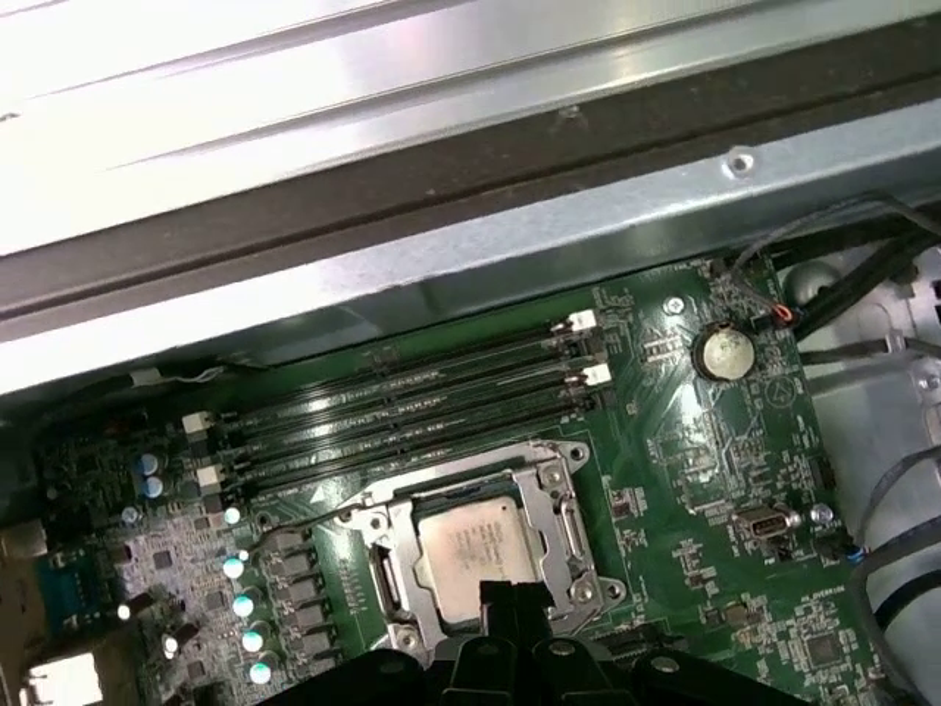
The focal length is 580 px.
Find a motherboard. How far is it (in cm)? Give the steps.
Position in the image: (606, 441)
Opposite edges: (44, 483), (832, 483)
Apparent span = 832 - 44 = 788 px
Actual span ~ 30.7 cm
Depth = focal length * actual span / apparent span = 580 * 30.7 / 788 = 22.6 cm
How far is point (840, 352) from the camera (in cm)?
24.6
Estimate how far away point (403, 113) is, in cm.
25.9
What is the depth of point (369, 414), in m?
0.228
